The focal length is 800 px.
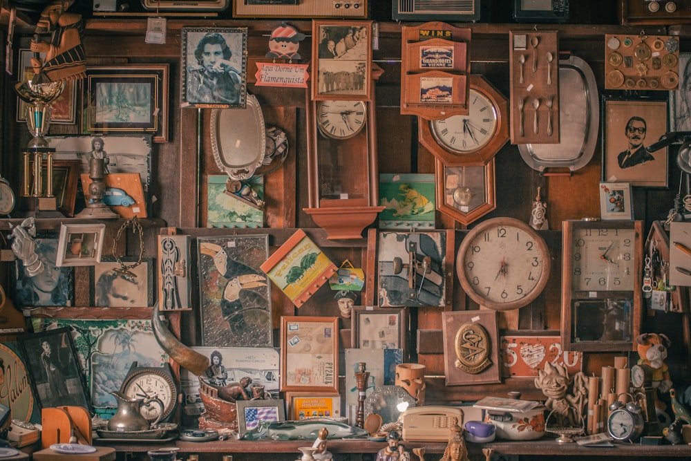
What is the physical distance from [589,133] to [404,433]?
203 cm

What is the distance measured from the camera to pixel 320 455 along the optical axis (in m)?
4.20

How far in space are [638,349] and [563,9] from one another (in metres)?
1.98

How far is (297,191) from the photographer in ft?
15.4

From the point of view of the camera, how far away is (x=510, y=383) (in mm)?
4703

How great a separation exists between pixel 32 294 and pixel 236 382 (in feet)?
4.29

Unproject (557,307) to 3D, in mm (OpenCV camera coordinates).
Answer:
(1256, 455, 4758)

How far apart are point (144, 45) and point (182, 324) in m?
1.64

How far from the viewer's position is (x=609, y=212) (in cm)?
468

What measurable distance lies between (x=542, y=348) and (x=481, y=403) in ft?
1.72

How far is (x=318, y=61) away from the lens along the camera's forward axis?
4.36 meters

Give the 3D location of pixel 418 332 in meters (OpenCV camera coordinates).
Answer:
(0.43, 0.60, 4.70)

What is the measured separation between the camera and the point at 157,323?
4.61m

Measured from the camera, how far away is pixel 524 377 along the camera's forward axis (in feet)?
15.4

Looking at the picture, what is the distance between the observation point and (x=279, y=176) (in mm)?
4691

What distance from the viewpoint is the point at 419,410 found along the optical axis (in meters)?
4.34

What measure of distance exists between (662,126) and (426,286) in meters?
1.68

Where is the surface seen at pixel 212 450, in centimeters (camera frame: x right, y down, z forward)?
(-72, 119, 434)
